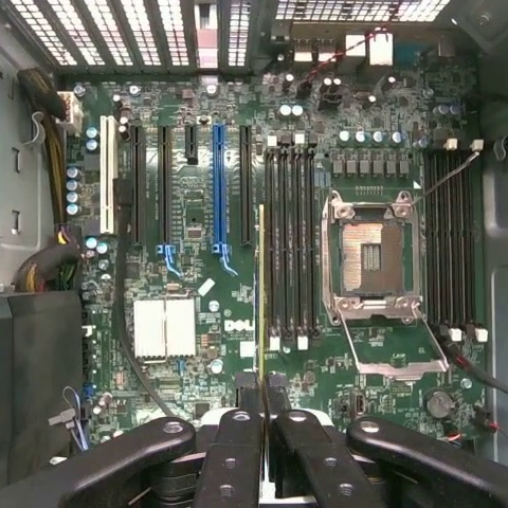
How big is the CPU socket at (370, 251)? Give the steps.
Actual size ~ 8.6 cm
Edges: (369, 202), (373, 315)
Size in the image = sqrt((373 - 369)**2 + (315 - 202)**2) = 113 px
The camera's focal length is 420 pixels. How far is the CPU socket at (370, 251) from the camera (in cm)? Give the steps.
Distance = focal length * actual size / size in the image = 420 * 8.6 / 113 = 32.0 cm
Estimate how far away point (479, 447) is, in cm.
33.3
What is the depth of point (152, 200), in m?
0.315
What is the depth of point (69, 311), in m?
0.267
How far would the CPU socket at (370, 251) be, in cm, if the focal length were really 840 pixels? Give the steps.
Distance = focal length * actual size / size in the image = 840 * 8.6 / 113 = 63.9 cm
